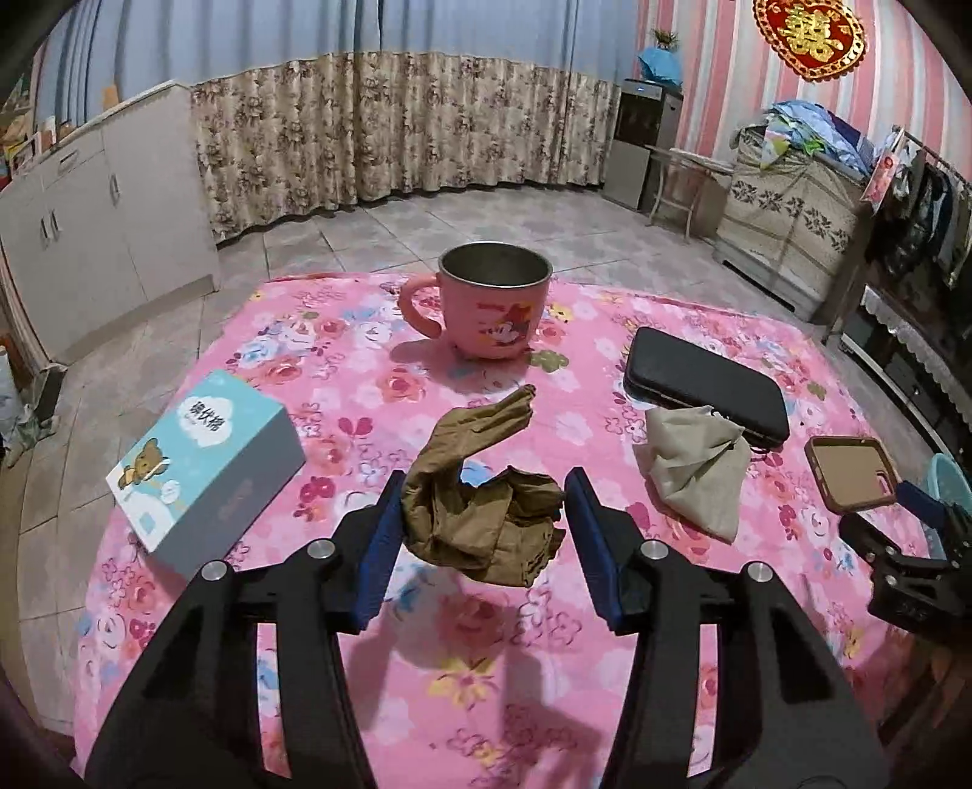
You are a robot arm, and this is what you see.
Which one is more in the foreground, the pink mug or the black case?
The pink mug
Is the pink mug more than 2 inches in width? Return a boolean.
True
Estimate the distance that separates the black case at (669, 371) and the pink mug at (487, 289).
6.1 inches
